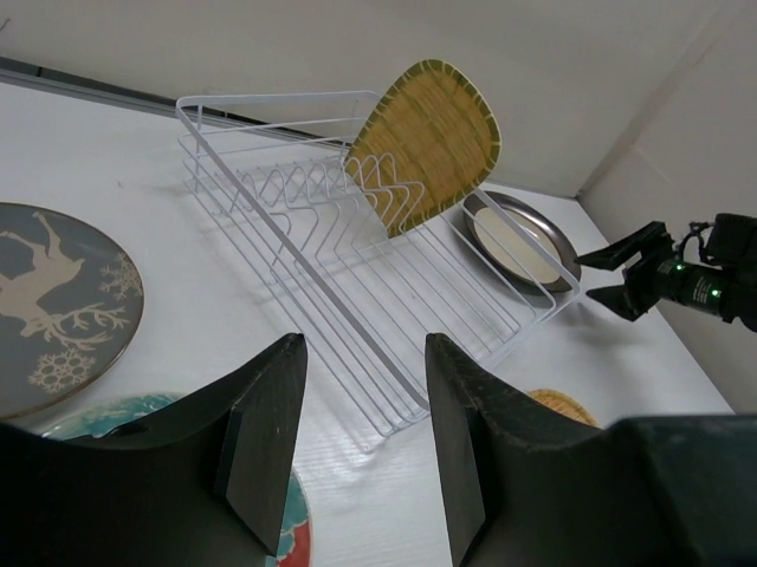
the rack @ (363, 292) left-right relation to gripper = left
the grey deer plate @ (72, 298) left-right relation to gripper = left
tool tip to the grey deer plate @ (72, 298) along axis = 15.9 cm
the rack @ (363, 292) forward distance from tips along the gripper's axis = 27.2 cm
